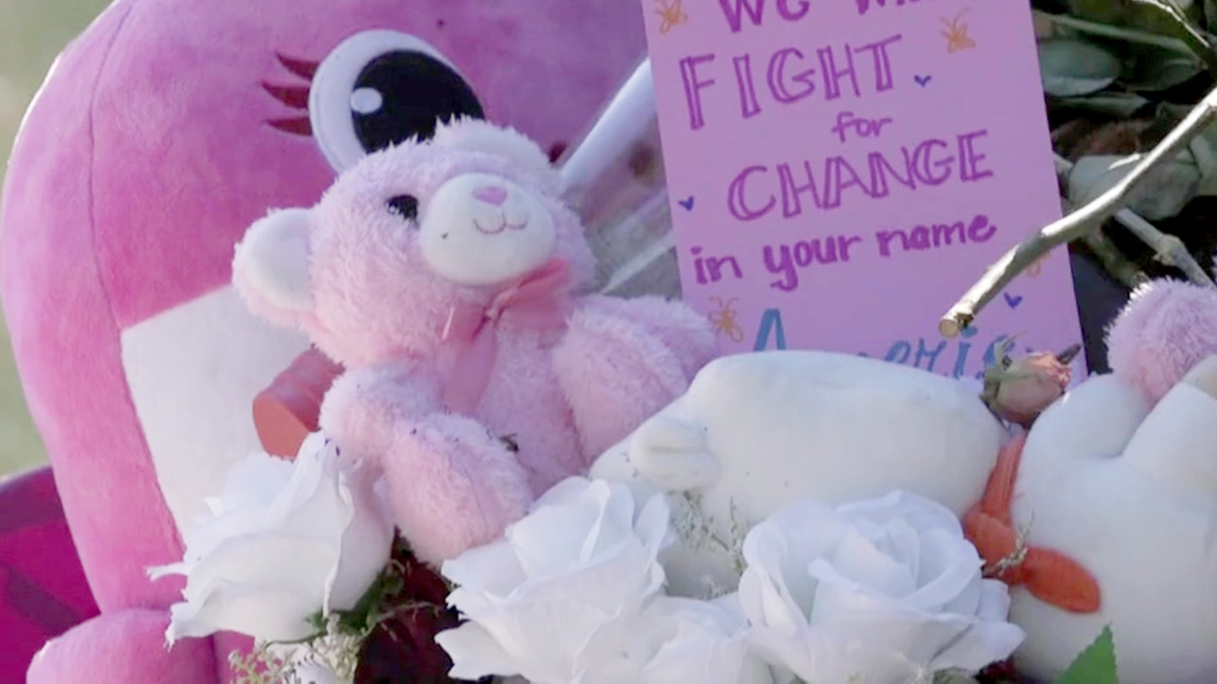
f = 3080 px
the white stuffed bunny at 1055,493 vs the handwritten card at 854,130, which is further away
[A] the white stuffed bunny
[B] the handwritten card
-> B
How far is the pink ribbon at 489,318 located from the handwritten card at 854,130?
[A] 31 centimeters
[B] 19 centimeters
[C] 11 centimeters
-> B
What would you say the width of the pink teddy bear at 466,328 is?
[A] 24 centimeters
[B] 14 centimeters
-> B
